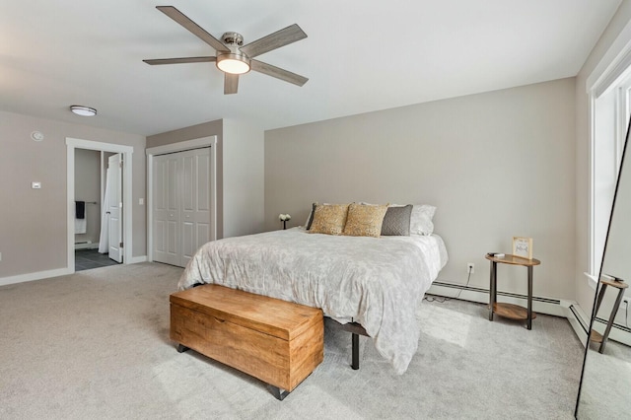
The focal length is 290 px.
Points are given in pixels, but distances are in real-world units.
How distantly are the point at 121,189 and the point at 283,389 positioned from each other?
4951 millimetres

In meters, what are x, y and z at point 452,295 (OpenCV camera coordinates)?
(1.56, 0.98, 3.31)

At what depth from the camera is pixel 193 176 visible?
4598 millimetres

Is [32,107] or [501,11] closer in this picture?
[501,11]

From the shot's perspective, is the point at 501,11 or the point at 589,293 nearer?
the point at 501,11

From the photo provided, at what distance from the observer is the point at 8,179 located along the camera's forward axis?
12.7ft

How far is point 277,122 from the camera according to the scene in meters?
4.42

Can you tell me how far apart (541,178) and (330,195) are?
7.94ft

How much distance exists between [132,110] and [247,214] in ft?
6.75

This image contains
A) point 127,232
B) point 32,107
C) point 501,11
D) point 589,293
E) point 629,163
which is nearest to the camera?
point 629,163

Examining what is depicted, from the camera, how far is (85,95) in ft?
10.5

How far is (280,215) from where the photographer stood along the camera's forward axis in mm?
4395

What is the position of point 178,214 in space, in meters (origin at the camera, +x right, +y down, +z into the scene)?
(-2.28, 0.07, 4.82)

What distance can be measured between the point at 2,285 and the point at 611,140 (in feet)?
22.0

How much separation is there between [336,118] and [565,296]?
3.30 m

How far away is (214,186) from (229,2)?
2.86 meters

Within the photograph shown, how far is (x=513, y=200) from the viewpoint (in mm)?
3018

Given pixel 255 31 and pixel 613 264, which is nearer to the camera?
pixel 613 264

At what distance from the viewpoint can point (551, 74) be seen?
8.86 ft

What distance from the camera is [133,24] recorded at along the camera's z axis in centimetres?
194

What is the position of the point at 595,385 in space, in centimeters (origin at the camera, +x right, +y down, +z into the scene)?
(139, 87, 143)

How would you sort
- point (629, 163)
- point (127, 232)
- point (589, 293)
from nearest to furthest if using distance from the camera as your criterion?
point (629, 163) < point (589, 293) < point (127, 232)

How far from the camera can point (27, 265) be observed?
4012 mm
